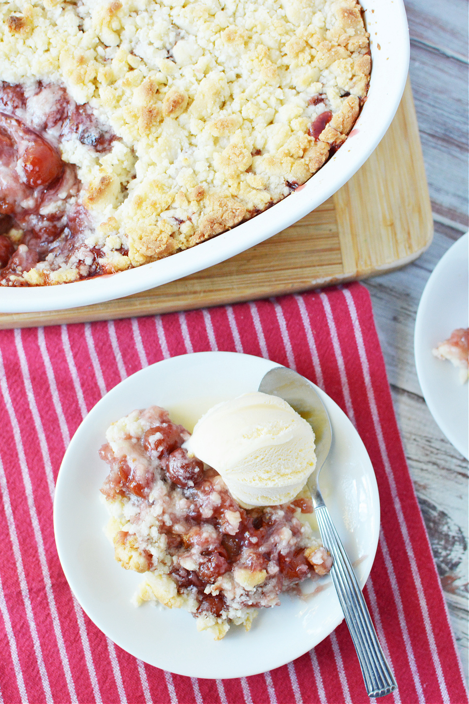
depth of the spoon handle ... 338mm.
the baked cherry cobbler near <199, 529> camera distance ... 336mm.
estimated depth of the scoop of vanilla ice cream ... 331mm.
point <7, 164> depth value ... 326mm.
